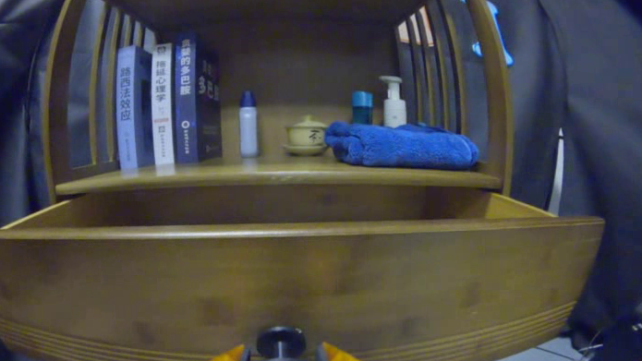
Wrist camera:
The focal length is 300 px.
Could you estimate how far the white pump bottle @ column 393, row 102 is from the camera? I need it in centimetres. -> 57.0 centimetres
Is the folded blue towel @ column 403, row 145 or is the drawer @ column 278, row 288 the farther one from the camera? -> the folded blue towel
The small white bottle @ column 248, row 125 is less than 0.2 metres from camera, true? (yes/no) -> no
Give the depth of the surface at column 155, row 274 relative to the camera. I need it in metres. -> 0.119 metres
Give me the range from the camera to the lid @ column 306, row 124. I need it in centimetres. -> 53.7 centimetres
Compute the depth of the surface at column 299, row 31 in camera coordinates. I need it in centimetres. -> 60.6 centimetres
